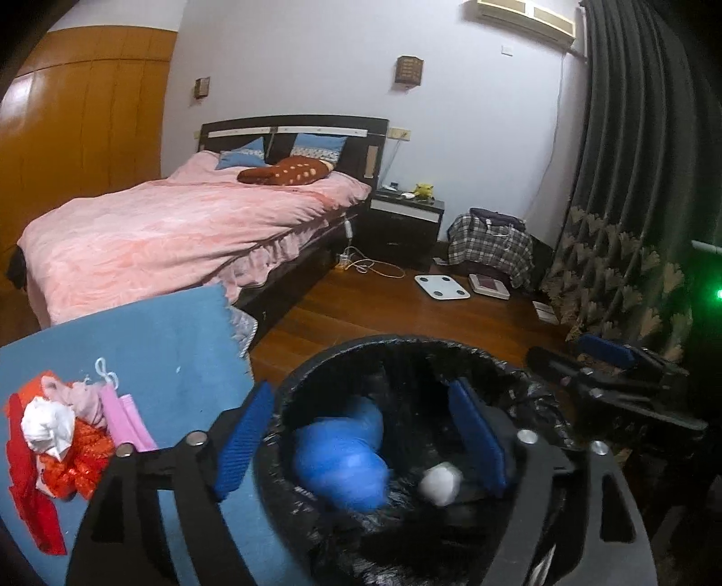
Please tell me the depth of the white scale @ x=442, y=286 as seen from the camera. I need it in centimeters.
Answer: ~170.8 cm
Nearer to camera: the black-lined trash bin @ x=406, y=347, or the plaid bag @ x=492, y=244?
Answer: the black-lined trash bin
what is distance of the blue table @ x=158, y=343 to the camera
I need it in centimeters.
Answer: ~31.5 cm
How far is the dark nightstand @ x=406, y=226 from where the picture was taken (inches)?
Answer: ~68.6 in
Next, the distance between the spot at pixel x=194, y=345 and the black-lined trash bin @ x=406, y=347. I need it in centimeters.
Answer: ~29.4 cm
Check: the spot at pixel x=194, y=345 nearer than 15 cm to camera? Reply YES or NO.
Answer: NO
